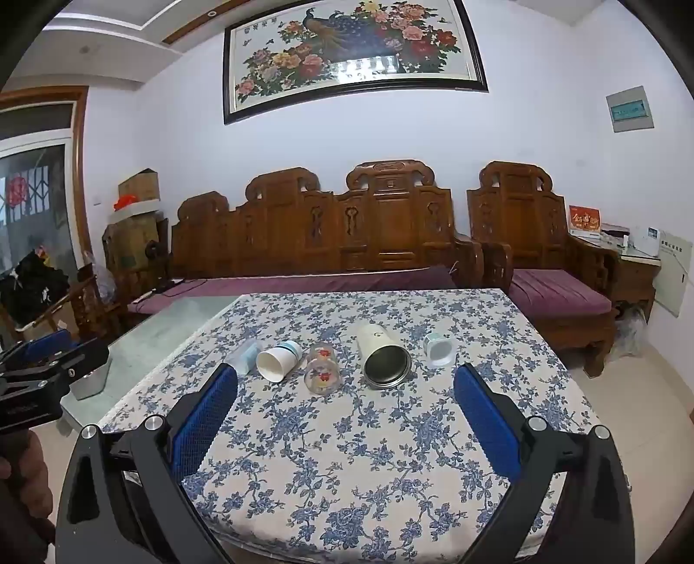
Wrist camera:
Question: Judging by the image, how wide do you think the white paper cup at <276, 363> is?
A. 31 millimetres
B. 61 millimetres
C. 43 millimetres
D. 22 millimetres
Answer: B

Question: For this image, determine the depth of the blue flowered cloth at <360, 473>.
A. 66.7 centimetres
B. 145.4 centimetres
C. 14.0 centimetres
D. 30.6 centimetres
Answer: D

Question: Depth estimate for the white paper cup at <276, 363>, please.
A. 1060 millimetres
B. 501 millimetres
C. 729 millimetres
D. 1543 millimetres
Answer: B

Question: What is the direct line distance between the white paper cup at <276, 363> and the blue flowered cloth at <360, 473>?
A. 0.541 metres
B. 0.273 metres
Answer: B

